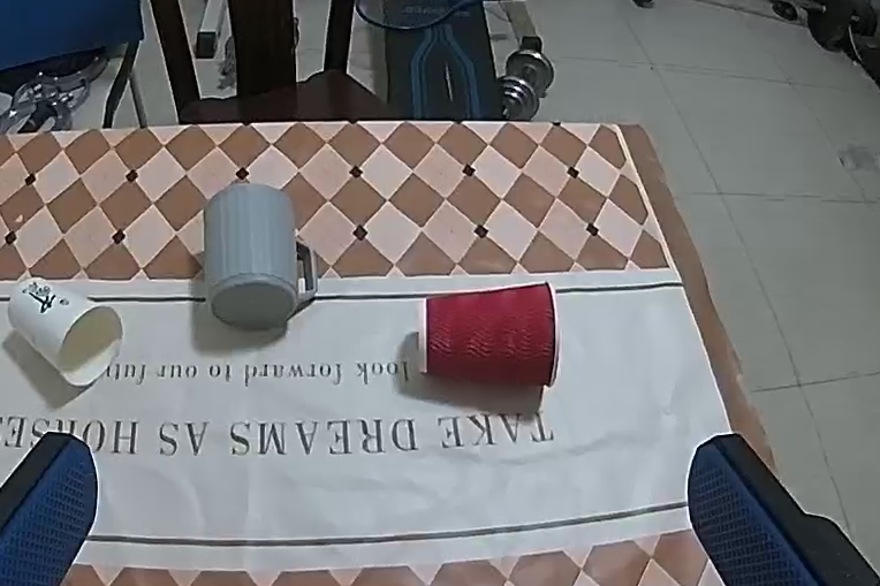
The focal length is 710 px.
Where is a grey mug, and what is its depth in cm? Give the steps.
Pixel: (259, 272)
Edge pixels: (259, 184), (259, 329)
Apparent size = 329 − 184 = 145 px
True size ≈ 12.6 cm
Depth = focal length × true size / apparent size = 710 × 12.6 / 145 = 61.7 cm
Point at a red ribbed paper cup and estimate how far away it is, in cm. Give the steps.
Pixel: (477, 335)
Edge pixels: (421, 345), (556, 333)
Apparent size = √((556 − 421)² + (345 − 333)²) = 136 px
True size ≈ 10.8 cm
Depth = focal length × true size / apparent size = 710 × 10.8 / 136 = 56.4 cm
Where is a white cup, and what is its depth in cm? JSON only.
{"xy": [74, 329], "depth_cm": 53.7}
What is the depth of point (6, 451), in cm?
51.6
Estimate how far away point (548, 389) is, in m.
0.60
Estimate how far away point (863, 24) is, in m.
2.47
